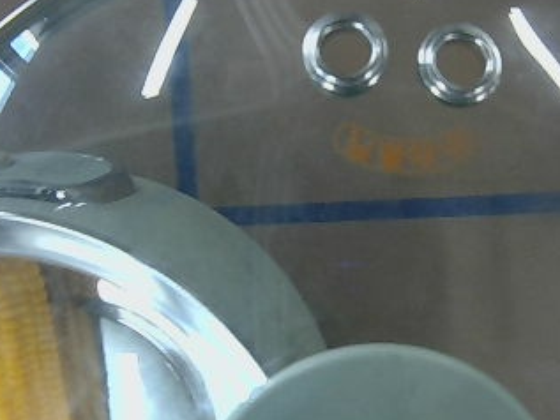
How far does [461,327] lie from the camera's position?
404 mm

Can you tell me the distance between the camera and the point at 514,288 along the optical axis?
0.40 meters

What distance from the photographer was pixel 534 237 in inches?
15.59

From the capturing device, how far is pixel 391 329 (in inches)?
16.00

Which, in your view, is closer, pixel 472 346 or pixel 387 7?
pixel 387 7

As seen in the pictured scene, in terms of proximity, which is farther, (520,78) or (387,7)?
(520,78)

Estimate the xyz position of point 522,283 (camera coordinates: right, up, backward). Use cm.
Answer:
(12.0, -3.6, -39.9)

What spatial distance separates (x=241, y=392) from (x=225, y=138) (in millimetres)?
111

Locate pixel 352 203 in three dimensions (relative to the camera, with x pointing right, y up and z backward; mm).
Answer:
(36, 3, -399)

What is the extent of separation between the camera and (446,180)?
395mm

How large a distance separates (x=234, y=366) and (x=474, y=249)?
0.18 m

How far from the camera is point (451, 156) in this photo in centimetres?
37.6

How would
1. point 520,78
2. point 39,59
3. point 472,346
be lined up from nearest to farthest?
1. point 39,59
2. point 520,78
3. point 472,346

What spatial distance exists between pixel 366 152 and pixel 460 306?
9.2 centimetres

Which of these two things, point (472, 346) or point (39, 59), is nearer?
point (39, 59)

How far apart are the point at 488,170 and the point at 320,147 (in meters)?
0.08

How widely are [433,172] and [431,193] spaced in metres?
0.01

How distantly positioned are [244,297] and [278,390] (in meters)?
0.13

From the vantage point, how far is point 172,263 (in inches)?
10.00

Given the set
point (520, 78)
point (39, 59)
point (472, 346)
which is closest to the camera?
point (39, 59)

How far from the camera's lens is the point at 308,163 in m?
0.39

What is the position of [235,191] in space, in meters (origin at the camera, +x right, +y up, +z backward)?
(-0.020, 0.009, -0.380)

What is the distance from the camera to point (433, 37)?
214 millimetres
